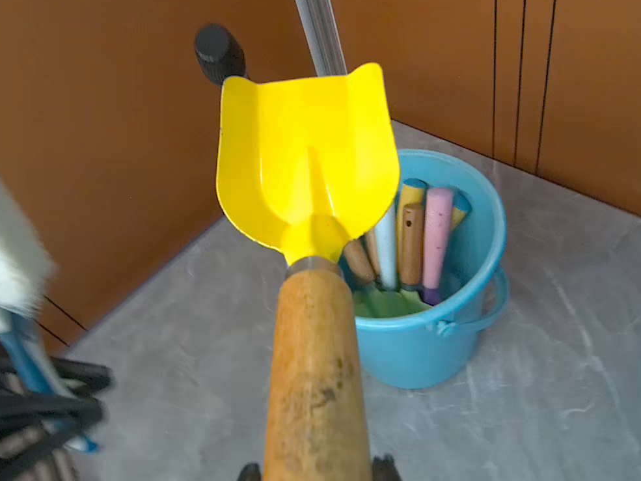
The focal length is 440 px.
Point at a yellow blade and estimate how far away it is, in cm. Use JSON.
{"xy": [306, 144], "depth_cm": 15.0}
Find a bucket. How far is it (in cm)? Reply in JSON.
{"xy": [420, 348], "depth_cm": 40.7}
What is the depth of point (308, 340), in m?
0.095
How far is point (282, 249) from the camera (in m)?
0.132
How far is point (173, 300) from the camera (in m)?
0.699
